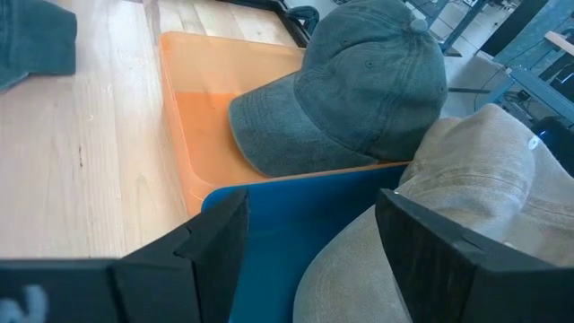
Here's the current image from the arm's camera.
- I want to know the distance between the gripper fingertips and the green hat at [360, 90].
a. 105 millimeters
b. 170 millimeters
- b
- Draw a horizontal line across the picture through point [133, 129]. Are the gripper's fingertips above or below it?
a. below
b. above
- a
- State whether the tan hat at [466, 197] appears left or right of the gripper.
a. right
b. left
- a
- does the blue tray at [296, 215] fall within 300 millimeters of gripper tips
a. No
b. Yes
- b
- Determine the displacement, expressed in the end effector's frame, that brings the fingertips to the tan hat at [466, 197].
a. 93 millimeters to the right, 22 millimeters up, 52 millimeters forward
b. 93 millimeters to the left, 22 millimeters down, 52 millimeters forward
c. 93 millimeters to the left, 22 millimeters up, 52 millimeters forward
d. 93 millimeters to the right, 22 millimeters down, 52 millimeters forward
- d
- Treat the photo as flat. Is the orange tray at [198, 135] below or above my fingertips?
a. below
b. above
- b
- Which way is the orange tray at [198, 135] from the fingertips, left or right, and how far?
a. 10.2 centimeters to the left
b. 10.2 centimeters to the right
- a
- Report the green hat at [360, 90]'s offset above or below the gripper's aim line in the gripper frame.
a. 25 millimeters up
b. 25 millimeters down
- a
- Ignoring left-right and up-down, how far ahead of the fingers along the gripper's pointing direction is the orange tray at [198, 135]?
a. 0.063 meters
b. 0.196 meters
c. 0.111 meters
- b
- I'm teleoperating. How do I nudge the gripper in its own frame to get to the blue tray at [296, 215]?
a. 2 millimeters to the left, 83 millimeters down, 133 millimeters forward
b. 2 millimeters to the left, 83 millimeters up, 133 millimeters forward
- a
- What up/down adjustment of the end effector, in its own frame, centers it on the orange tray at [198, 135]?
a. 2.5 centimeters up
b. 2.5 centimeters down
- b
